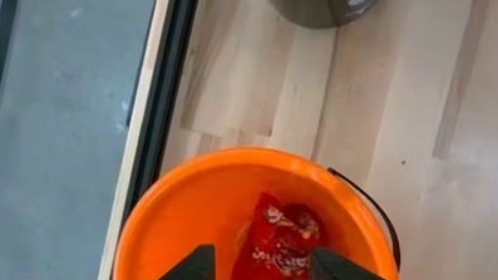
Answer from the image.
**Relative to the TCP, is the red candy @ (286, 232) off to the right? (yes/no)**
yes

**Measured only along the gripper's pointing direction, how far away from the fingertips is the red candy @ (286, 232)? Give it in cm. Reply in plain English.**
Ignoring sideways offset, the red candy @ (286, 232) is ahead of the fingertips along the gripper's pointing direction by 19.1 centimetres.

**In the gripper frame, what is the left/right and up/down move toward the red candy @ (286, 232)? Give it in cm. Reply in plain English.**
In the tool frame, pointing the fingers straight at the red candy @ (286, 232) calls for a shift of 3.6 centimetres to the right and 8.2 centimetres down.

